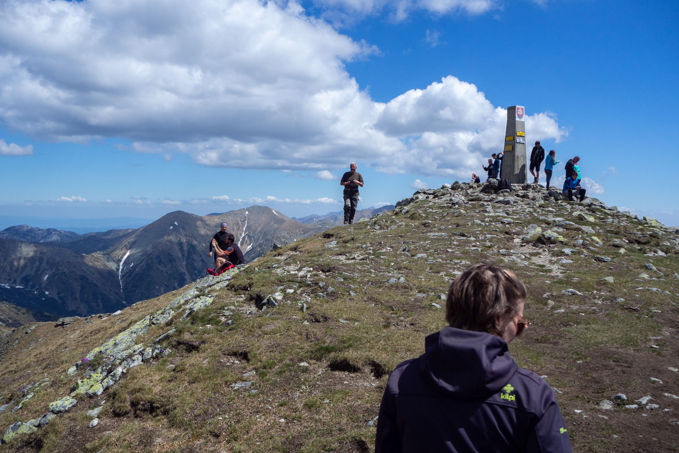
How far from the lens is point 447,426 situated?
2820 millimetres

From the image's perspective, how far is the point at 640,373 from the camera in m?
9.22

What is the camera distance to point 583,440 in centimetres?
689

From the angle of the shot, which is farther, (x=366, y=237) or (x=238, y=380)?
(x=366, y=237)

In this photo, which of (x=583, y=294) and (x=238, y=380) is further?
(x=583, y=294)

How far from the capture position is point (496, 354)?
273 centimetres

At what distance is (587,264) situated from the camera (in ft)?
62.0

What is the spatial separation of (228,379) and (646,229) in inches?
1192

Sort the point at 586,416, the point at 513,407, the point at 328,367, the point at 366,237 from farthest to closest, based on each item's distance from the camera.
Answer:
the point at 366,237
the point at 328,367
the point at 586,416
the point at 513,407

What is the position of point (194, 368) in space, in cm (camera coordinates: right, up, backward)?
(-431, -424, -1115)

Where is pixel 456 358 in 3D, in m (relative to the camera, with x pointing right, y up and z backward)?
(0.85, -0.95, -2.71)

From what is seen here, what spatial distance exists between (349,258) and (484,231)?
391 inches

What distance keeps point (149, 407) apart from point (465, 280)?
10.1 metres

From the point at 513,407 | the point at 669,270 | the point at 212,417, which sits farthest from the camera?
the point at 669,270

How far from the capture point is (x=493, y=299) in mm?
3074

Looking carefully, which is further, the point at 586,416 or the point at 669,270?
the point at 669,270

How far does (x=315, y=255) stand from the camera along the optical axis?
2134cm

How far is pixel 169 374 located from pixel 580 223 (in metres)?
26.8

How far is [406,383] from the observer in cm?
304

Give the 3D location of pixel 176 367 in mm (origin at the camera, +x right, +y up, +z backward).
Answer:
(-4965, -4298, -11391)

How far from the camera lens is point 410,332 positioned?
39.1 ft

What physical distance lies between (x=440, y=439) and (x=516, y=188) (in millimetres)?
38681

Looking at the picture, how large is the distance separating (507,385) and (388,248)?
19139 mm
